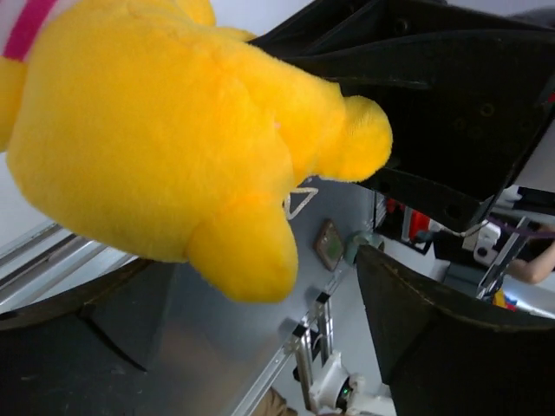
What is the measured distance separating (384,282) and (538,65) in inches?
3.36

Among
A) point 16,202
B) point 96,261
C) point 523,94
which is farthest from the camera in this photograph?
point 96,261

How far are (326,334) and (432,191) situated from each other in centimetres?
82.5

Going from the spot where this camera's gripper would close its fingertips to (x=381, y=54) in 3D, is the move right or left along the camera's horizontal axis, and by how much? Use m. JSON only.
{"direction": "right", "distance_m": 0.040}

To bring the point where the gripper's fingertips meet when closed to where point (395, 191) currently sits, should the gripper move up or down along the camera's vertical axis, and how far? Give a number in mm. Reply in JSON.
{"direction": "up", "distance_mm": 27}

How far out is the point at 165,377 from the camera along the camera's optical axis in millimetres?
474

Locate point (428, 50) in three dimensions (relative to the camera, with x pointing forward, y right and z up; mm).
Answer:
(112, 50, 54)

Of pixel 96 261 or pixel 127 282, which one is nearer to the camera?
pixel 127 282

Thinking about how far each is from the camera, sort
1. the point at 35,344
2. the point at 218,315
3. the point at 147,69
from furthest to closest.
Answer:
the point at 218,315 → the point at 147,69 → the point at 35,344

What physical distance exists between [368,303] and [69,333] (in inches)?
3.94

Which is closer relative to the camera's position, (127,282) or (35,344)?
(35,344)

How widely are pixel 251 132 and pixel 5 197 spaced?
266mm

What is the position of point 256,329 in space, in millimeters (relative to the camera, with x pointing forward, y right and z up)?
(651, -45, -225)

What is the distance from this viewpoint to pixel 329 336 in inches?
36.14

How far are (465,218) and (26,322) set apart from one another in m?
0.154

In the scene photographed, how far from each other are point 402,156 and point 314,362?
85.3cm

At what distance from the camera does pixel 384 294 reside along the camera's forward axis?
0.112m

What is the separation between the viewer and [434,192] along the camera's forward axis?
149 mm

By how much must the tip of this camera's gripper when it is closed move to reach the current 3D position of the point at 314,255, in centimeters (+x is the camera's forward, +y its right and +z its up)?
(62.8, 8.5, -8.0)

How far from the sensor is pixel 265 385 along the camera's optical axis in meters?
0.727

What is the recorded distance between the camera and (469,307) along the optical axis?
7.7 cm

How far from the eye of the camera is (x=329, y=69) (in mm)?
113

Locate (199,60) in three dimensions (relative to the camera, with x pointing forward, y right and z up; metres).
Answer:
(0.087, -0.021, 0.039)

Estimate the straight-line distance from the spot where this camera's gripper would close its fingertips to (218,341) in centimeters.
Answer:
46.1

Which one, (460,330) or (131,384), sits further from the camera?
(131,384)

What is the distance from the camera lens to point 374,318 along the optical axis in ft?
0.412

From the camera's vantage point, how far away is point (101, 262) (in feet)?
1.123
